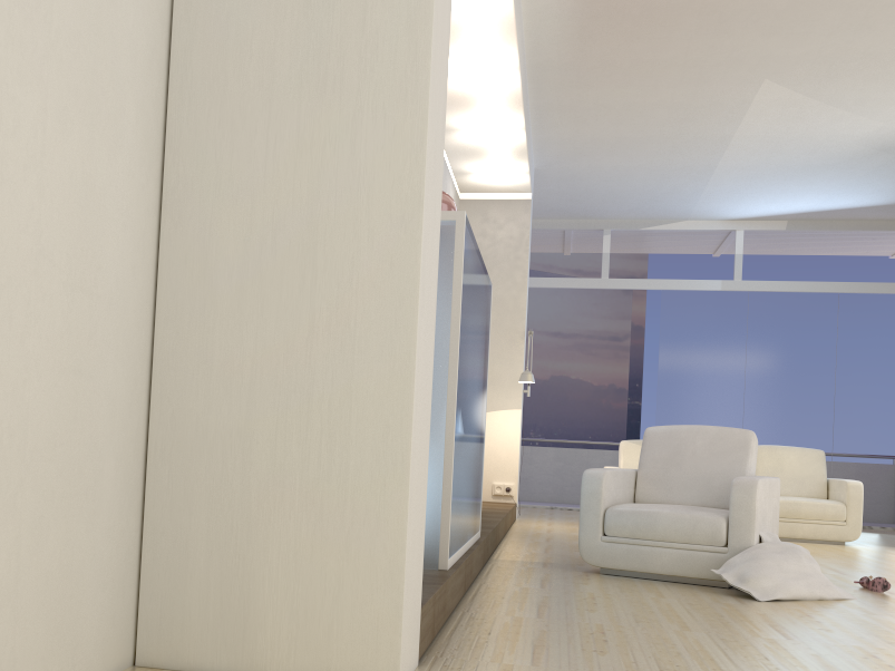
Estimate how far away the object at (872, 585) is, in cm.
532.9
